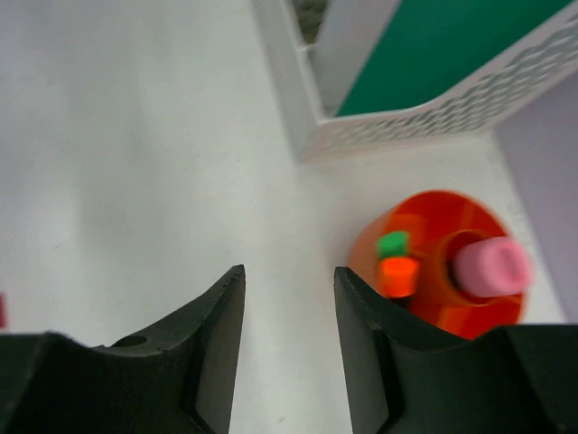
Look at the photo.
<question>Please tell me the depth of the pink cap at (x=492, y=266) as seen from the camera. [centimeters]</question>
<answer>24 cm.</answer>
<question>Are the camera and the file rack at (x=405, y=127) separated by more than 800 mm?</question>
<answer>No.</answer>
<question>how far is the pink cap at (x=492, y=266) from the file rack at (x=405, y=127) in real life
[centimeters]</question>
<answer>19 cm.</answer>
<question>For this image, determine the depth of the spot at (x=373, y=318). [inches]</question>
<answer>3 in.</answer>
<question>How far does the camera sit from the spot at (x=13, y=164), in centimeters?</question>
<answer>33 cm.</answer>
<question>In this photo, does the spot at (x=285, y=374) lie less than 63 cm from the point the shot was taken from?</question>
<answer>Yes.</answer>
